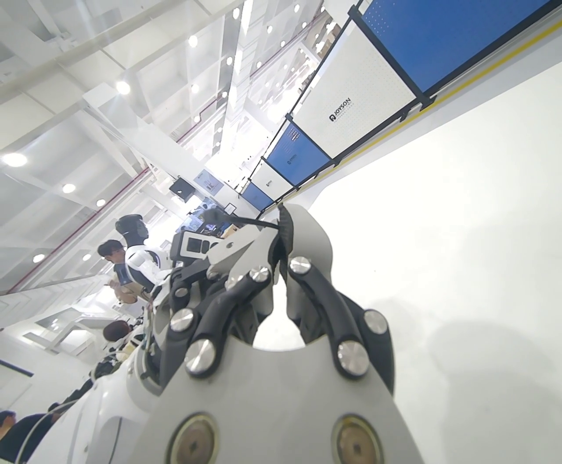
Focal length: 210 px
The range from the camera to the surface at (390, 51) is 1.8m.
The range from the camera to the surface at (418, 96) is 1.9m.
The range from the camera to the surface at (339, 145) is 2.7m.
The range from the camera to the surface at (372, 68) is 1.9m.
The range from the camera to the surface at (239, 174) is 6.7m.
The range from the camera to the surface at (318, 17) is 6.8m.
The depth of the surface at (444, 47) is 1.6m.
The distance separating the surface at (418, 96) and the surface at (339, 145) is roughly 1.0m.
